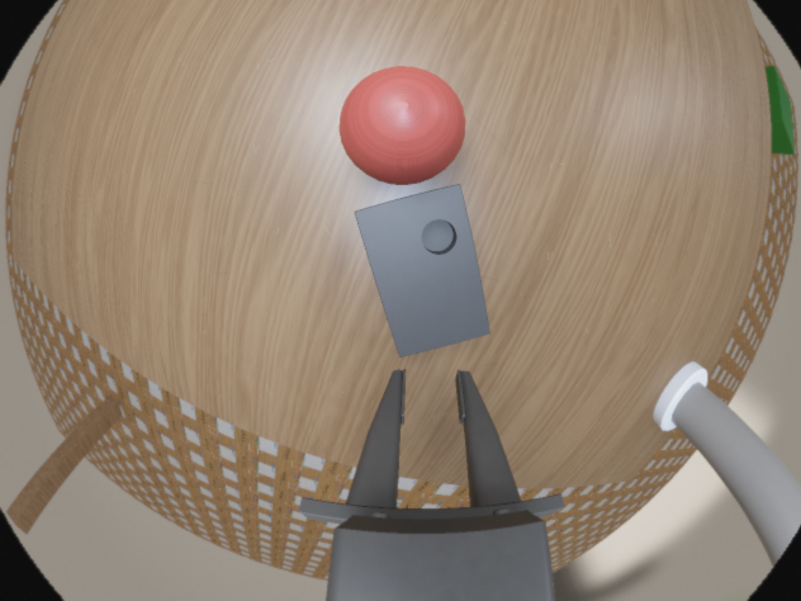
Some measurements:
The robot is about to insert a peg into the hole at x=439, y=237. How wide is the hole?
About 0.7 in.

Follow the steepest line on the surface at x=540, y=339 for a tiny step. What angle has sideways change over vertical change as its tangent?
About 90 degrees.

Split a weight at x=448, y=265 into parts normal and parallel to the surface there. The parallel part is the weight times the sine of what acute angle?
About 0 degrees.

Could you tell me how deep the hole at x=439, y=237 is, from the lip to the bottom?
About 0.4 in.

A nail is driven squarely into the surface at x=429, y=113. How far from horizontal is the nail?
About 69 degrees.

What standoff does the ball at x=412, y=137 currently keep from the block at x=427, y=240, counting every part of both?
About 0.2 in.

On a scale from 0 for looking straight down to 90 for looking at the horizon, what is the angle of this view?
About 20 degrees.

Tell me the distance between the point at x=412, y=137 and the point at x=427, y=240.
About 2.3 in.

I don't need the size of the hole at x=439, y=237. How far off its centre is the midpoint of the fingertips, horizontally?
About 2.3 in.

